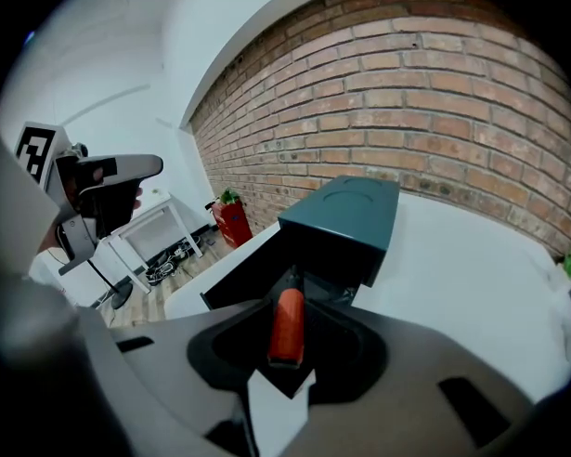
(1) Figure out whether the teal lid at x=349, y=217 or point x=213, y=203 is nearer the camera.
Solution: teal lid at x=349, y=217
(2) Figure out whether the red handle at x=290, y=324 or point x=226, y=253 is nearer the camera.
Solution: red handle at x=290, y=324
(3) Figure out whether point x=217, y=110 or point x=413, y=270 is nearer the camera.
Solution: point x=413, y=270
(4) Figure out whether point x=300, y=137 or point x=264, y=161 is nearer the camera.
Solution: point x=300, y=137
(5) Range to point x=340, y=205, in centimeters?
Solution: 19.8
(6) how far between the teal lid at x=349, y=217 and point x=213, y=203
In centimeters, please.
Solution: 136.8
(7) Give the 3D distance separating the red handle at x=290, y=324 and point x=264, y=161. In centimeters, please.
Solution: 77.8
